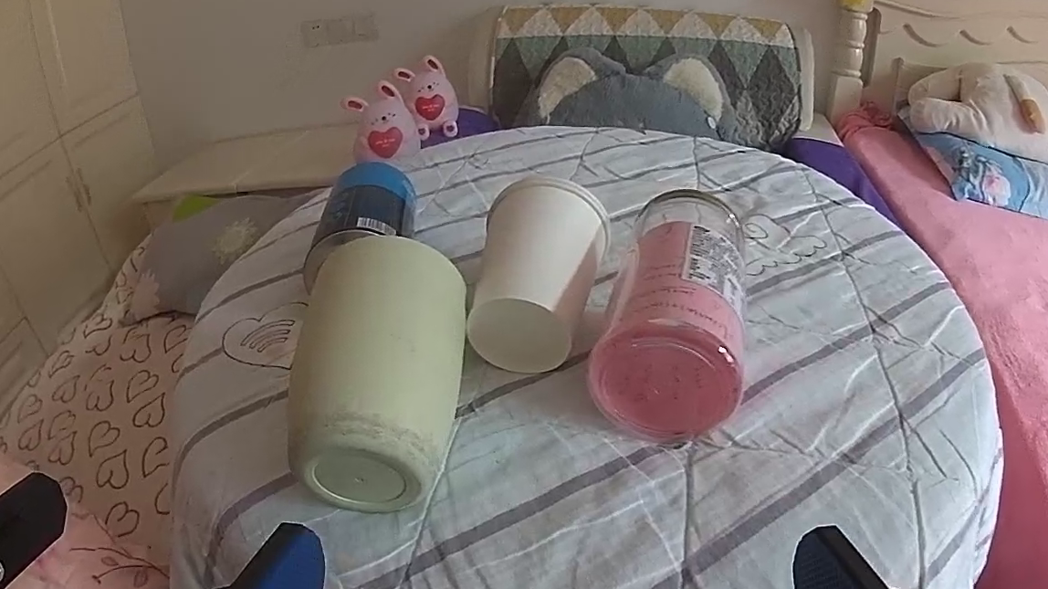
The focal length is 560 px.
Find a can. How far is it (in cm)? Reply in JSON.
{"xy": [371, 201], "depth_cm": 32.6}
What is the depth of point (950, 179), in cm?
85.8
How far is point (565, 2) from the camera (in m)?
1.169
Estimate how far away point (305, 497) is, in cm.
23.4
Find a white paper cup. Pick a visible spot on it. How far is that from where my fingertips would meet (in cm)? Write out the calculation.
Where the fingertips would meet: pixel (560, 528), depth ≈ 12.9 cm
White paper cup: pixel (548, 230), depth ≈ 28.8 cm
Ahead = object depth − fingertip depth = 28.8 − 12.9 = 15.9 cm
Right of the fingertips ≈ -0.5 cm
Down from the fingertips ≈ -11.1 cm
Total distance = √(ahead² + right² + down²) = √(15.9² + (-0.5)² + (-11.1)²) = 19.4 cm
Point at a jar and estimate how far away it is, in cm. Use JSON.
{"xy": [665, 370], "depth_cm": 23.1}
